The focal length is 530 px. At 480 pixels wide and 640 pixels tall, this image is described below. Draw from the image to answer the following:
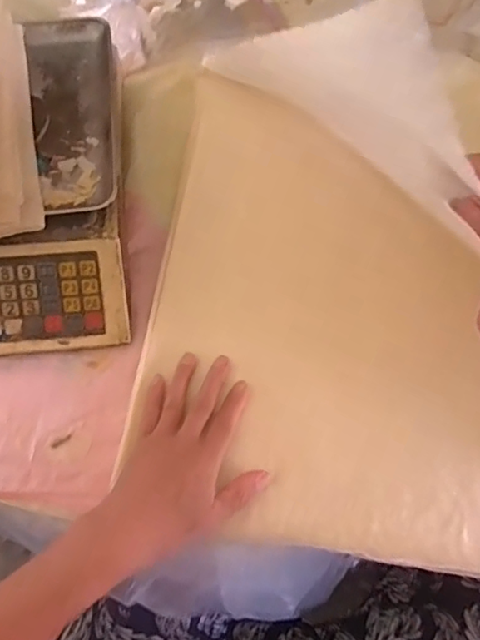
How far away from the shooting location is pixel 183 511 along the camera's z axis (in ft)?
1.283

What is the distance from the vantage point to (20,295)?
45.7 centimetres

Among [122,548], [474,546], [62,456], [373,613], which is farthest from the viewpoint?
[373,613]

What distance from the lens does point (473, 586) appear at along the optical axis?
1.622ft

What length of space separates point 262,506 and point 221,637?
185 mm

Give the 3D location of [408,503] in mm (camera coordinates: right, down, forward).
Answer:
(127, 139, 428)

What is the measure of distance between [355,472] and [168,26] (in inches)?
22.44

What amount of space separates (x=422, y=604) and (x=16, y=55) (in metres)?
0.626

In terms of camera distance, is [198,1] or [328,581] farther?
[198,1]

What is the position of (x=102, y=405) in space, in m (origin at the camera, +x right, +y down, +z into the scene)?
(-0.123, 0.074, 0.470)

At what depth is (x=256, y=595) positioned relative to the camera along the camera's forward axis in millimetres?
476

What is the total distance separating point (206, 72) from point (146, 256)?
23.5 cm

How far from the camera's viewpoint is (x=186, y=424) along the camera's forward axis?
43.7 cm

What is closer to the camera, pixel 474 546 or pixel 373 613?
pixel 474 546

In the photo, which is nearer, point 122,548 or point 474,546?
point 122,548

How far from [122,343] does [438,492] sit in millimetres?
290

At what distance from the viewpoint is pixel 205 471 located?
40.4 cm

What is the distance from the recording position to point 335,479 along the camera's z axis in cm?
43.8

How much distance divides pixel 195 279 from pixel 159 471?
187mm

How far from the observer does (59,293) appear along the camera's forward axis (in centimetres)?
46.0

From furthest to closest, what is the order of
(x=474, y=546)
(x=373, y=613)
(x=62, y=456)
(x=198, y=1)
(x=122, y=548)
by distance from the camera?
(x=198, y=1) → (x=373, y=613) → (x=62, y=456) → (x=474, y=546) → (x=122, y=548)

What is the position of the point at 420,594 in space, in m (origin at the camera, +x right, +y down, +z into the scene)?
(0.161, 0.247, 0.514)

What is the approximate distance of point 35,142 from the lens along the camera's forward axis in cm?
45.9
